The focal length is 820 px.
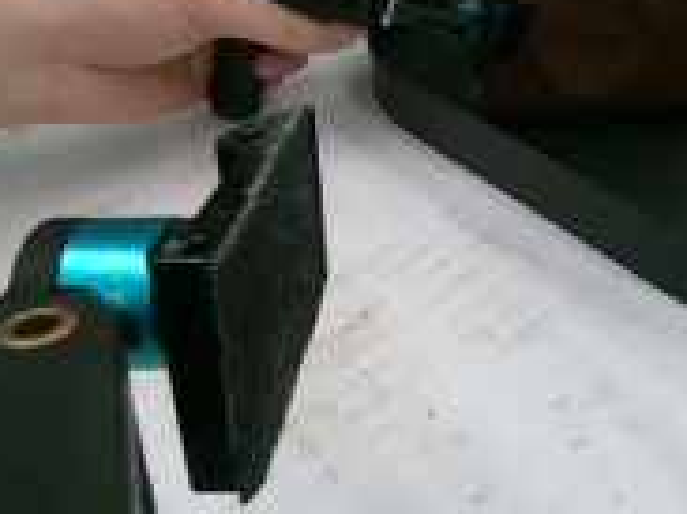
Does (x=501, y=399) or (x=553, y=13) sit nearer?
(x=501, y=399)

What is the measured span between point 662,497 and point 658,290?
7.8 cm

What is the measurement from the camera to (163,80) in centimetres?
36.5

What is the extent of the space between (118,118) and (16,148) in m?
0.065

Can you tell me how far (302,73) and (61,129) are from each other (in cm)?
11.6

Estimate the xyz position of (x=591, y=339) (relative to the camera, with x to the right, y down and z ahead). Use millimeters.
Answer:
(79, 26, 252)

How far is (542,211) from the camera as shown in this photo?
298 mm

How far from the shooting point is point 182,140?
0.384m

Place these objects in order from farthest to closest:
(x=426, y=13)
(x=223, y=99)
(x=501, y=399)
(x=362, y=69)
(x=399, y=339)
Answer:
1. (x=362, y=69)
2. (x=223, y=99)
3. (x=426, y=13)
4. (x=399, y=339)
5. (x=501, y=399)

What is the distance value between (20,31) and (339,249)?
142mm

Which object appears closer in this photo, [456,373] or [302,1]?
[456,373]

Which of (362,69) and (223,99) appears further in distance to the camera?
(362,69)

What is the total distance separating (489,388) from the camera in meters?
0.245

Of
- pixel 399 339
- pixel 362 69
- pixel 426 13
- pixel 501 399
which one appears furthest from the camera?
pixel 362 69

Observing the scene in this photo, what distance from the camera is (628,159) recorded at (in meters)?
0.319

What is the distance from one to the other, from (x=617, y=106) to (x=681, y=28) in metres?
0.043

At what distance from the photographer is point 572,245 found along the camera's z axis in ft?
0.940

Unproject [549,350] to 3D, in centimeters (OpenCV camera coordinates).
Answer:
(6.5, 3.0, 25.2)

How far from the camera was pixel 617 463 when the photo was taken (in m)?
0.218

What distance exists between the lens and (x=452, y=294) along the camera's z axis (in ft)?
0.914

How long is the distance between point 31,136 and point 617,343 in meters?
0.290

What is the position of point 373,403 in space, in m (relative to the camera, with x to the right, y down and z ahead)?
(0.010, 0.044, 0.249)

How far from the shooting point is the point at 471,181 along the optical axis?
325 mm
